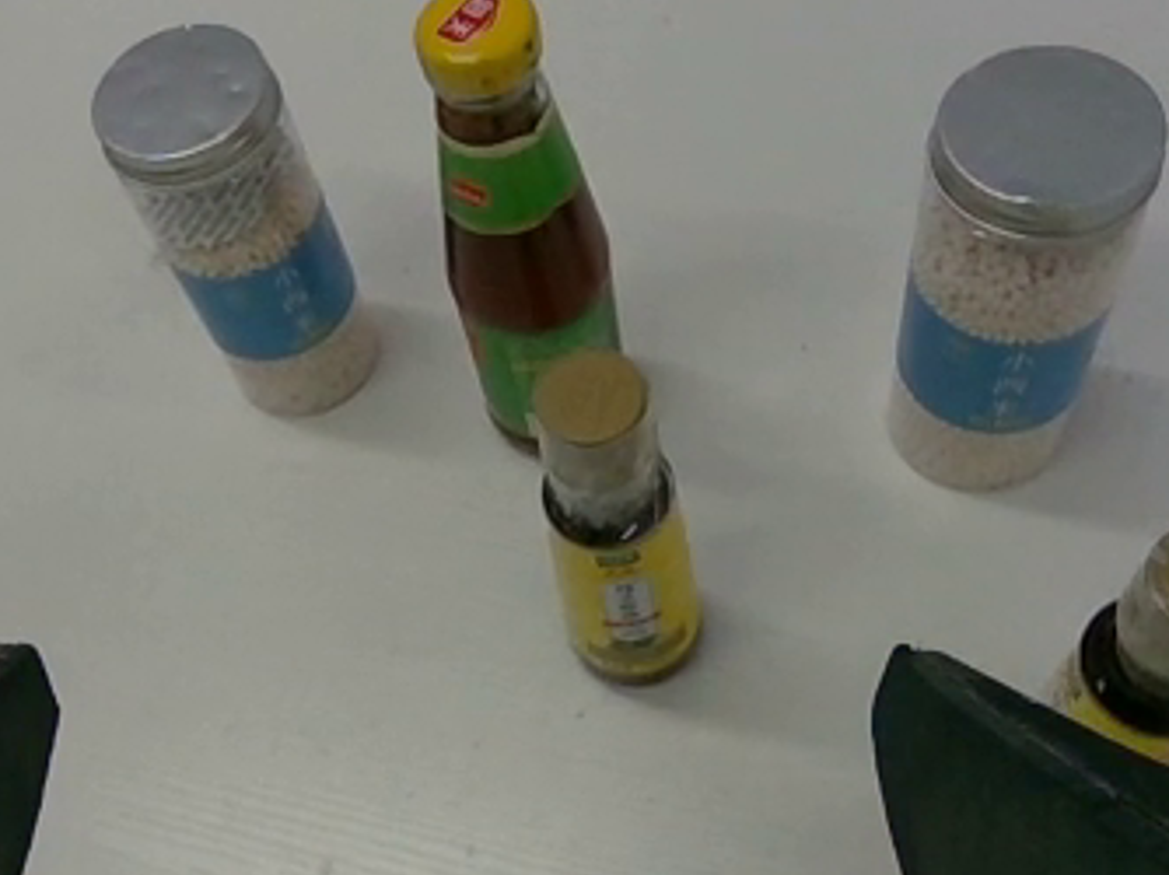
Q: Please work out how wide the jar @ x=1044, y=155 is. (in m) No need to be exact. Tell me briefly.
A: roughly 0.06 m
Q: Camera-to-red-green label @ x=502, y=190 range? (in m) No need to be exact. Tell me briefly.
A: Around 0.39 m.
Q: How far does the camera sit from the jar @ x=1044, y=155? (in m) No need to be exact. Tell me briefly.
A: Somewhere near 0.35 m.
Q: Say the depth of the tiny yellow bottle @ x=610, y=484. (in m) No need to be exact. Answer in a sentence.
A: I'd estimate 0.35 m.
